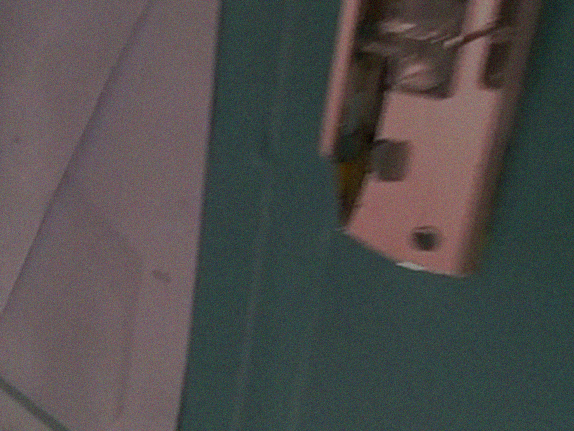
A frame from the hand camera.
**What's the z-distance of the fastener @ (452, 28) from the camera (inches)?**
About 5.3in

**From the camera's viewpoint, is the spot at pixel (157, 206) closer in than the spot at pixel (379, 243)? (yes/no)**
No

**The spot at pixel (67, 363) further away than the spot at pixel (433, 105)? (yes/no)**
Yes

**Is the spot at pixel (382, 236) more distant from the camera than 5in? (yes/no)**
Yes

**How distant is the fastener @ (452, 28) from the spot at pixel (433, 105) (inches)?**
About 0.6in

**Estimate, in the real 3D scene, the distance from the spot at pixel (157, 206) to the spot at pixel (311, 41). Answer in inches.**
About 2.6in

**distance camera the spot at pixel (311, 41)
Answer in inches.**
About 6.1in

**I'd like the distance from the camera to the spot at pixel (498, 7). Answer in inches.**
About 5.0in

